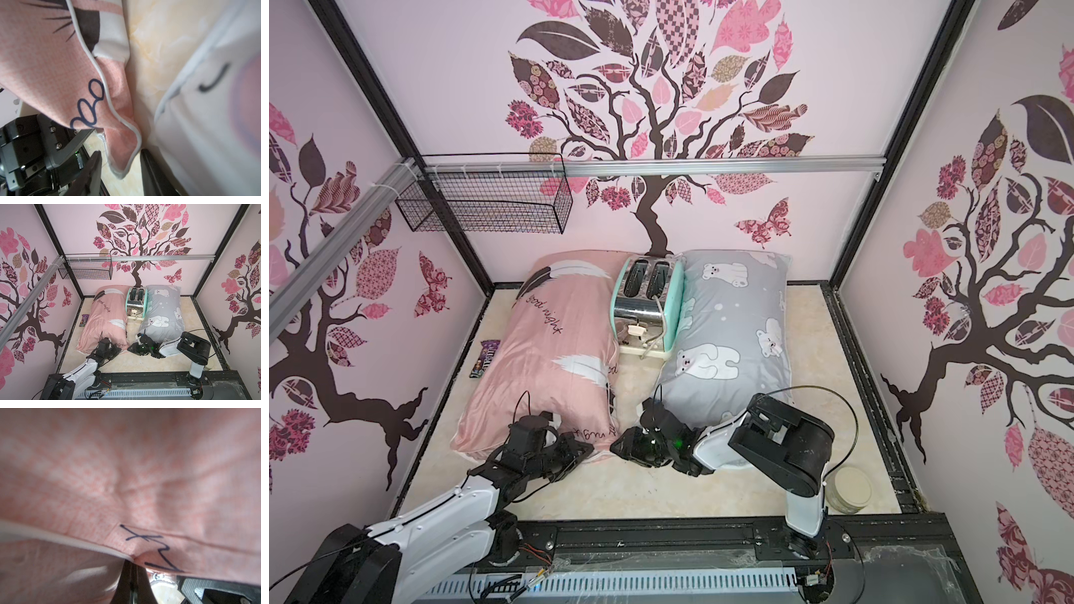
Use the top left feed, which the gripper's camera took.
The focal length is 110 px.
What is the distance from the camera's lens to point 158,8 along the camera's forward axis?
0.065 meters

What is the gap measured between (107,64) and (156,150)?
0.074 m

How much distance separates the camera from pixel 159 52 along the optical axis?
7.1cm

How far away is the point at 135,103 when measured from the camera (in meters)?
0.101

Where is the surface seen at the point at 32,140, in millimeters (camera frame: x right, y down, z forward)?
(-123, 50, 129)

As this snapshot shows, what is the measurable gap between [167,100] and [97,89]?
0.049 meters

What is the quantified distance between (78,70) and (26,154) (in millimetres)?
125

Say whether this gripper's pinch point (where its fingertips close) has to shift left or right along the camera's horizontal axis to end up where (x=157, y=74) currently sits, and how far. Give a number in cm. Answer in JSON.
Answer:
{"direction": "right", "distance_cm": 2.5}

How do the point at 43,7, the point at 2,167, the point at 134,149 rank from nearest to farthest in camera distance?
the point at 43,7, the point at 134,149, the point at 2,167

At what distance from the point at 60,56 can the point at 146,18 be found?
6.1 centimetres

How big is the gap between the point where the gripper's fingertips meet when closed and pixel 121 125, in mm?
29

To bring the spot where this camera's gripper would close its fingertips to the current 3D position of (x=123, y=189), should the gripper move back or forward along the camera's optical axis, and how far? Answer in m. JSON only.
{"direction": "forward", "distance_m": 0.054}

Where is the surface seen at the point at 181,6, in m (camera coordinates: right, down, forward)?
(0.025, -0.042, 0.056)

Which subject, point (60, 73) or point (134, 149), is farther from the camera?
point (134, 149)

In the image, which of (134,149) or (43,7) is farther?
(134,149)

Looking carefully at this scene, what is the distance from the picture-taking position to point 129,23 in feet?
0.284

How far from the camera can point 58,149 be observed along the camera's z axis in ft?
0.440

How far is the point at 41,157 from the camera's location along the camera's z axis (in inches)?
5.28

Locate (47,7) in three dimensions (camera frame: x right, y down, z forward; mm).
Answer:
(-49, -50, 61)

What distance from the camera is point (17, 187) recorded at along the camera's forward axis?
11.2cm

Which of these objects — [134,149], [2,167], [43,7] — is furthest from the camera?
[2,167]

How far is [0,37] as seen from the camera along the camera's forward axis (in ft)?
0.158

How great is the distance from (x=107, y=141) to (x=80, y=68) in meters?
0.061

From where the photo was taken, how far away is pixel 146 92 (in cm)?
8.9

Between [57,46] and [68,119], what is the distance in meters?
0.045

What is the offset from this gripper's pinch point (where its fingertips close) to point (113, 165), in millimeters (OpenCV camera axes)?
(-8, 5, -2)
